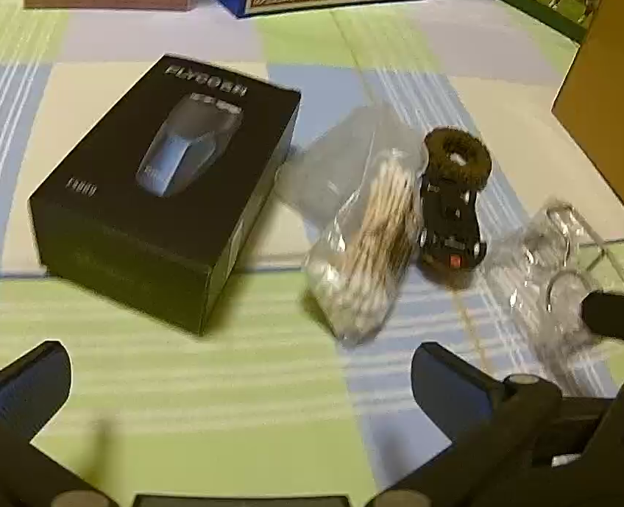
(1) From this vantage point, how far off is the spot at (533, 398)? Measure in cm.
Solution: 9.3 centimetres
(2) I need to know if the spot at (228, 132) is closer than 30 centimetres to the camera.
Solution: yes
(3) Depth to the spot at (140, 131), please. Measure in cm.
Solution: 22.8 centimetres
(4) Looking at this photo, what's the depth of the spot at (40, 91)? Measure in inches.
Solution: 11.6 inches
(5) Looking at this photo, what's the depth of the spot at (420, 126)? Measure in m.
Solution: 0.355 metres
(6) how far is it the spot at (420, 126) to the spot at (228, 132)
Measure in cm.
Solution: 16.2 centimetres
